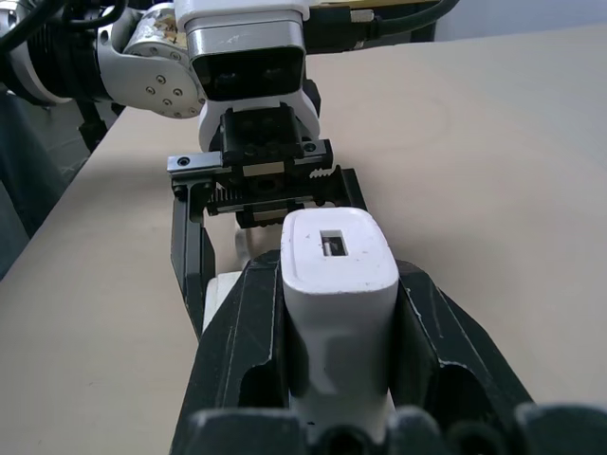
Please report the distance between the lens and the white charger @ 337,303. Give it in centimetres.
6.6 cm
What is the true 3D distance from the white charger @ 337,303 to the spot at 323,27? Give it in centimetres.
12.4 cm
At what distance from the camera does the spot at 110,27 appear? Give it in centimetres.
21.6 cm
